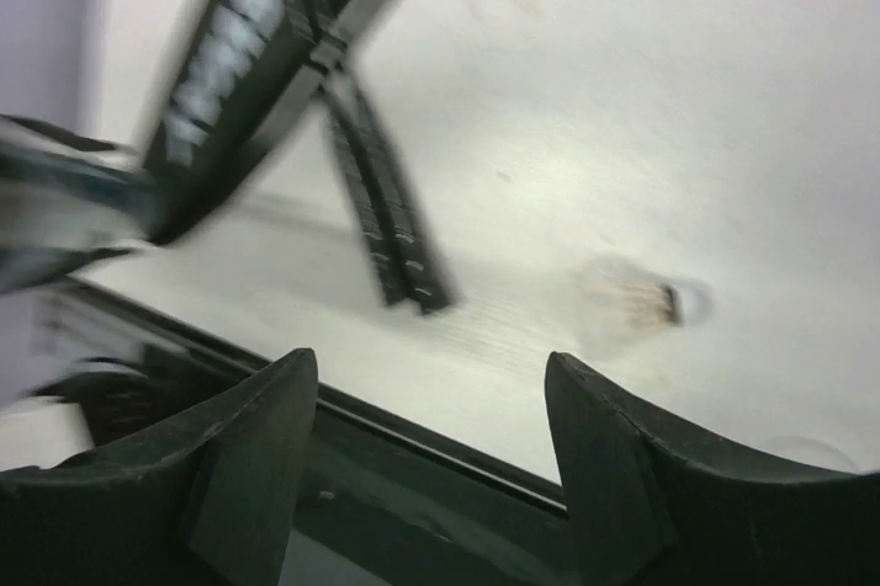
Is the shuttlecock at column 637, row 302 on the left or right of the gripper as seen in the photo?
right

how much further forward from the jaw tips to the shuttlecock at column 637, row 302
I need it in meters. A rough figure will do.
0.16 meters

